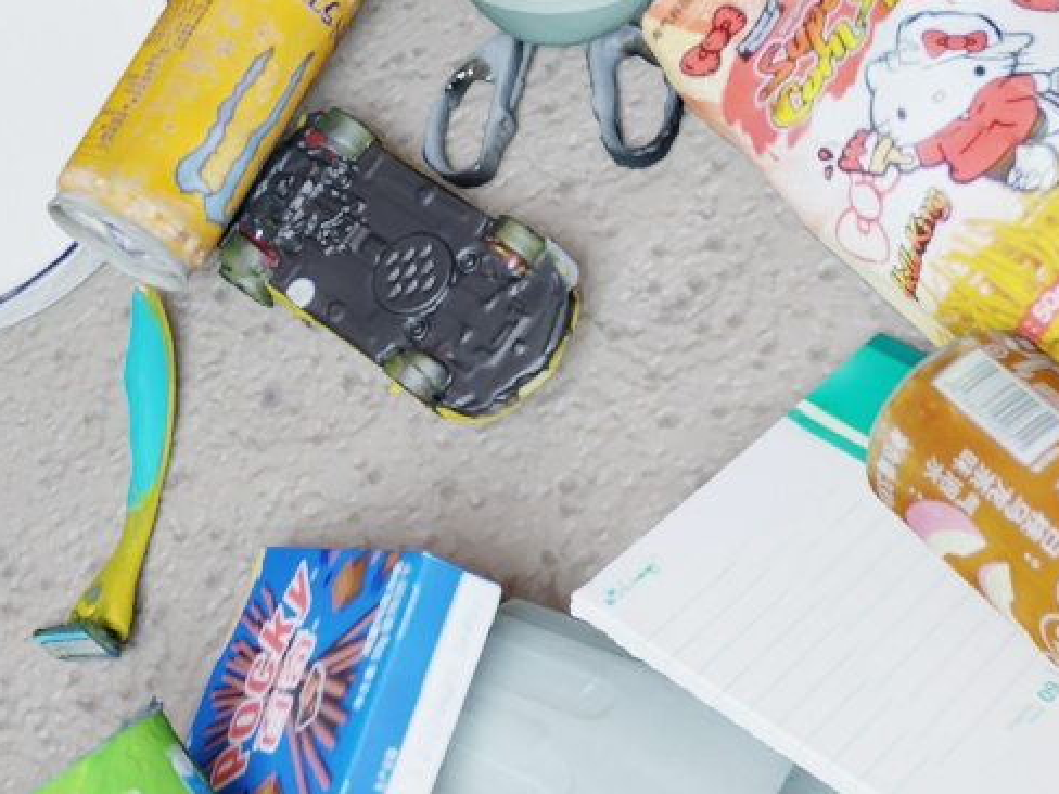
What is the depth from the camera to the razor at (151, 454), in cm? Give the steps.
Opposite edges: (163, 300), (59, 658)
Physical size across the line of sight ≈ 13.0 cm
Size in the image = √((163 − 59)² + (658 − 300)²) = 373 px
Focal length ≈ 1990 px
Depth = focal length × physical size / size in the image = 1990 × 13.0 / 373 = 69.4 cm
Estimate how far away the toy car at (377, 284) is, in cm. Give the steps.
Opposite edges: (257, 174), (558, 364)
Physical size across the line of sight ≈ 11.9 cm
Size in the image = √((558 − 257)² + (364 − 174)²) = 356 px
Depth = focal length × physical size / size in the image = 1990 × 11.9 / 356 = 66.5 cm
